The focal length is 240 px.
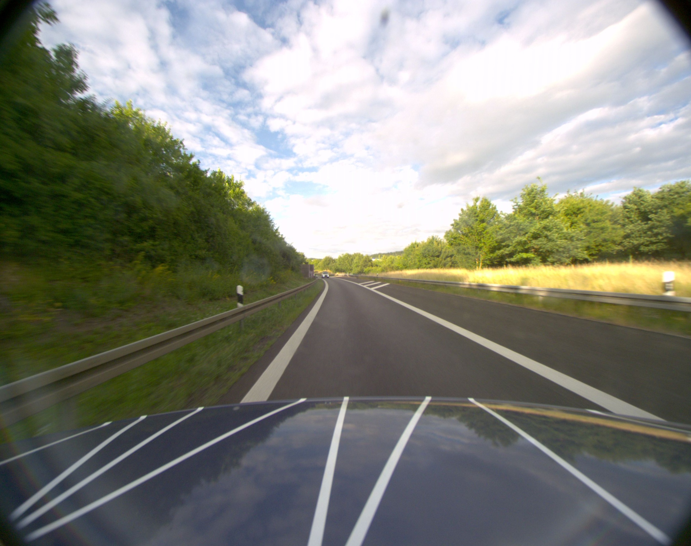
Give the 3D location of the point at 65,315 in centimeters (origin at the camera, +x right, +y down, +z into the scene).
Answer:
(-561, 79, 484)

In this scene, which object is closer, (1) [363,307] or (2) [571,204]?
(1) [363,307]

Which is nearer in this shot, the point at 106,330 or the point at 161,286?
the point at 106,330

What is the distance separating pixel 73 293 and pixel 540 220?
27413 millimetres

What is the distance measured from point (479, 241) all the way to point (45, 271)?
28.7 m

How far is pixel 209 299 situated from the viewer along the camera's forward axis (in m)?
9.56

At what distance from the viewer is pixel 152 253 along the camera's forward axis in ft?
31.3

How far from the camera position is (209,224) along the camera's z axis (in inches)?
489

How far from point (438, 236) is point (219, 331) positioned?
46.8 m

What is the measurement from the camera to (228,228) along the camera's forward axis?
15.9 meters

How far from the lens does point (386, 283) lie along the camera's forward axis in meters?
29.7

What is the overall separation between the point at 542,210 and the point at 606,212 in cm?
968

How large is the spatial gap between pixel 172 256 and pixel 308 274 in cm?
4547

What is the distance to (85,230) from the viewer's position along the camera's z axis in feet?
22.2

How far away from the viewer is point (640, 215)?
29.2 meters

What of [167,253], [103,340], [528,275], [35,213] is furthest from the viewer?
[528,275]

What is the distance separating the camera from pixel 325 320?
8.71 metres

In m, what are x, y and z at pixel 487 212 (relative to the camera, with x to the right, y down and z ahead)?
(14.51, -6.54, 24.95)

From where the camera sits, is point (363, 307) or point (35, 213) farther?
point (363, 307)

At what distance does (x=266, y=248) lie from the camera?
2027 centimetres

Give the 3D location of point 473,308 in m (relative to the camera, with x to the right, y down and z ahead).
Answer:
(5.17, 1.32, 9.89)

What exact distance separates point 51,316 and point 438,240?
166 ft

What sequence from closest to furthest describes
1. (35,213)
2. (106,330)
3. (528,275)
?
1. (106,330)
2. (35,213)
3. (528,275)
